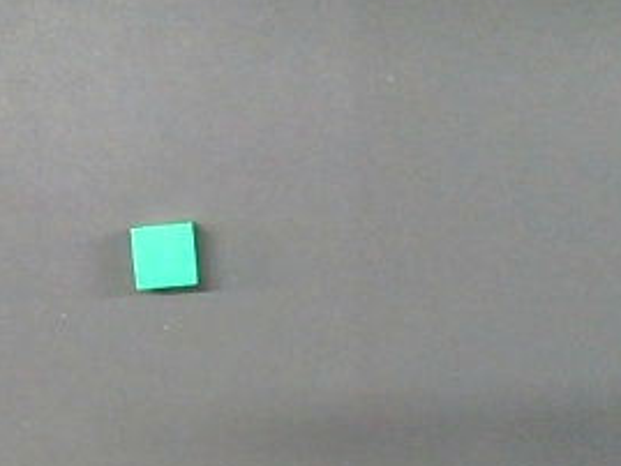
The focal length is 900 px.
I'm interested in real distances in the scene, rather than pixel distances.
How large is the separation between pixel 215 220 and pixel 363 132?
10.2 cm

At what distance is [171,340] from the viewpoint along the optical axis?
545mm

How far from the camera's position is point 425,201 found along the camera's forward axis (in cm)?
56.0

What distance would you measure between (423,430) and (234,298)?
145 millimetres

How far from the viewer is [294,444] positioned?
0.55 m

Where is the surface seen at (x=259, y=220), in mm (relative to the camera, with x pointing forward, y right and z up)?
(549, -32, 7)

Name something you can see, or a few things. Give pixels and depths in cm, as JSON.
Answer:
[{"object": "green cube", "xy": [162, 257], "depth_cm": 51.4}]

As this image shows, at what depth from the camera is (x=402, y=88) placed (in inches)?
21.94

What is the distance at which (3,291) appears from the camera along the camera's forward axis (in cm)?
53.3

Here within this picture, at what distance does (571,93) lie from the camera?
0.57 metres

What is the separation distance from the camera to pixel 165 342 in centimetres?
54.4

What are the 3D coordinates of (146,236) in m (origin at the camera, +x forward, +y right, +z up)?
(0.515, -0.095, -0.002)

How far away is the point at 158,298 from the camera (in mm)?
543

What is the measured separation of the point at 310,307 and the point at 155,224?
107mm

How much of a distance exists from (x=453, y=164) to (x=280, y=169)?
0.10m
